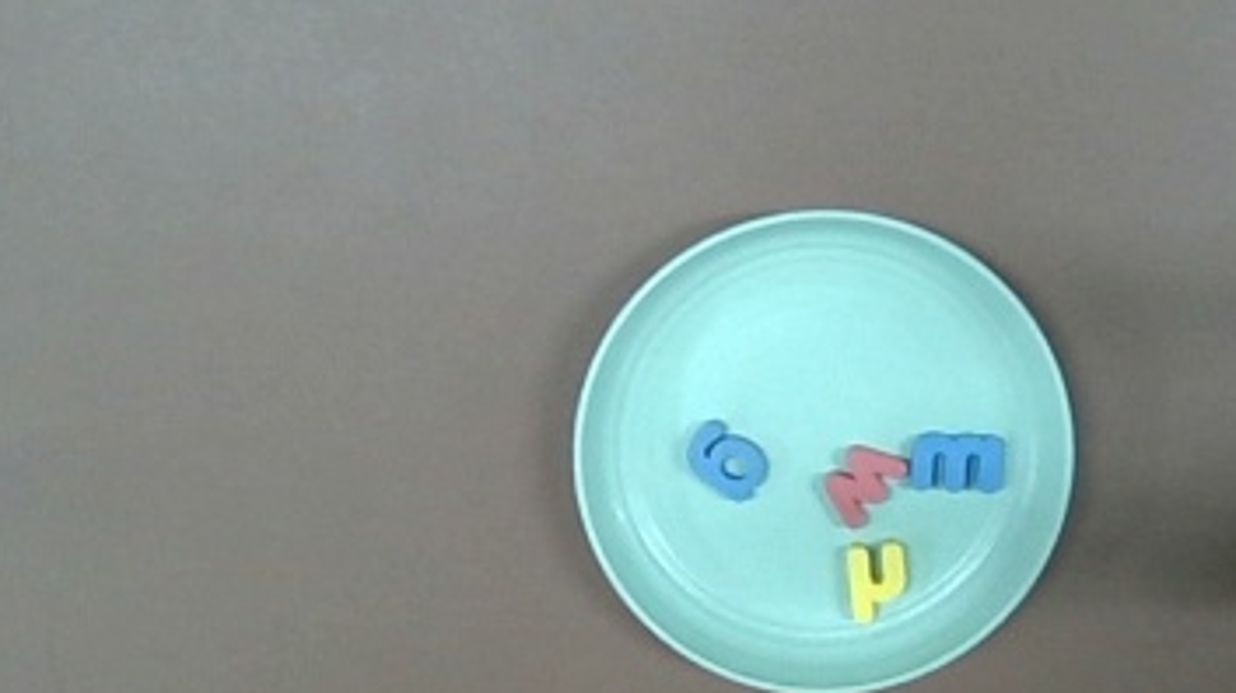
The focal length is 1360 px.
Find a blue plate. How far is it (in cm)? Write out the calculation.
Position in the image: (800, 341)
Edge pixels: (575, 453), (1073, 453)
Span in pixels = 1073 − 575 = 498 px
Real span ≈ 19.9 cm
Distance from the camera = focal length × real span ÷ span in pixels = 1360 × 19.9 ÷ 498 = 54.3 cm
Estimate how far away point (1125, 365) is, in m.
0.56
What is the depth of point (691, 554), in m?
0.57
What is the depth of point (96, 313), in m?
0.56
